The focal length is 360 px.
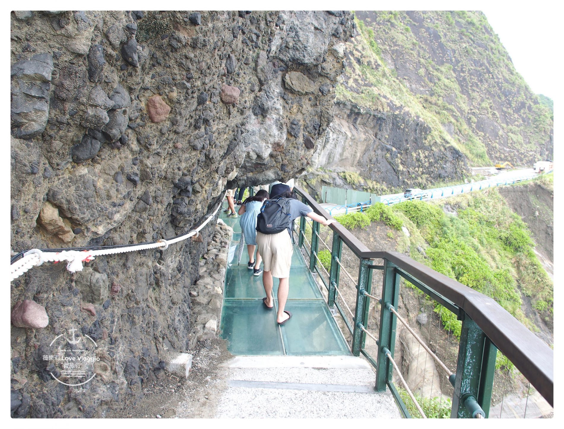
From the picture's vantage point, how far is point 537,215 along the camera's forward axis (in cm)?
3000

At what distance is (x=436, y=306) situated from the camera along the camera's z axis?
39.2ft

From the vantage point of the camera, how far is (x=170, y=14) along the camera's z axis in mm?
1838

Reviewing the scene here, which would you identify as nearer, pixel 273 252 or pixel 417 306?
pixel 273 252

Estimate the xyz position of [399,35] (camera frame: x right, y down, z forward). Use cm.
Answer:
(1222, -1863, 3753)

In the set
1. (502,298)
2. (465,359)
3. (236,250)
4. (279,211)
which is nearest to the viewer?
(465,359)

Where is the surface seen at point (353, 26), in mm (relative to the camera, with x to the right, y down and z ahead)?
(855, -2233, 4285)

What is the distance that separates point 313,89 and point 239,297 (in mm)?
2420

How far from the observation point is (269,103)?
362cm

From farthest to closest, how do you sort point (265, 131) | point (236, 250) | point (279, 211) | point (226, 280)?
point (236, 250) > point (226, 280) > point (265, 131) > point (279, 211)

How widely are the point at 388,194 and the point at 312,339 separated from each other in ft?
84.4

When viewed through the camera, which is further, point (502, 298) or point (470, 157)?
point (470, 157)

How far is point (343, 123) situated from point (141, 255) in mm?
24407

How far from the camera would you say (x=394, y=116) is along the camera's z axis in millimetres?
27641

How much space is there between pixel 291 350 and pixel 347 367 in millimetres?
548

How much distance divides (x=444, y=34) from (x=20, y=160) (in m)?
50.7

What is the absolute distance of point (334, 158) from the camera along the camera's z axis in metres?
25.2

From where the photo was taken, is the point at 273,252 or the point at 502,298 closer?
the point at 273,252

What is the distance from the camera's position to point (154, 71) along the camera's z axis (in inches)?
76.8

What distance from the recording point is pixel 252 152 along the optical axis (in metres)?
3.73

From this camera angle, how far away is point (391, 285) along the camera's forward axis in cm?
221

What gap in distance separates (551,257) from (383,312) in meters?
30.6

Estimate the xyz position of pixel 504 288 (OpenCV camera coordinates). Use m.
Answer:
(9.66, 3.20, 15.66)
